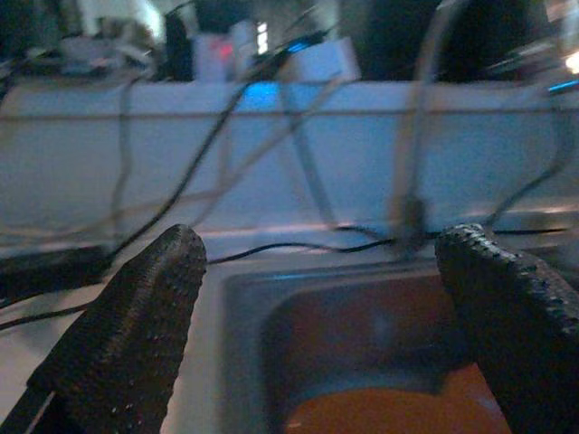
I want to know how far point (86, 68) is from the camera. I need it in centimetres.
Looks like 36.7 centimetres.
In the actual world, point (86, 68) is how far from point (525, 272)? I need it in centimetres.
That's roughly 42.3 centimetres.
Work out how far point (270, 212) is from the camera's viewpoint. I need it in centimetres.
I'd estimate 50.3 centimetres.
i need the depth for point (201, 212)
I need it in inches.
That's 19.0 inches.
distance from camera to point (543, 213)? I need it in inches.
Maybe 22.6 inches.
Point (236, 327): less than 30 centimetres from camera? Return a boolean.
false
